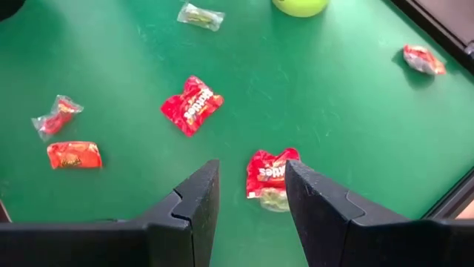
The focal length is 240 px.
### Sliding the red packet located at [69, 154] straight sideways out of the frame, which way is the longer trip, right or left?
right

### A vertical line sweeps across the photo from left to right. Which does it reach last, the red candy pack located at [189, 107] or the red packet located at [69, 154]?
the red candy pack

### If the picture loses rows of pixels from its top, does the red candy pack outlast the red packet located at [69, 154]?
no

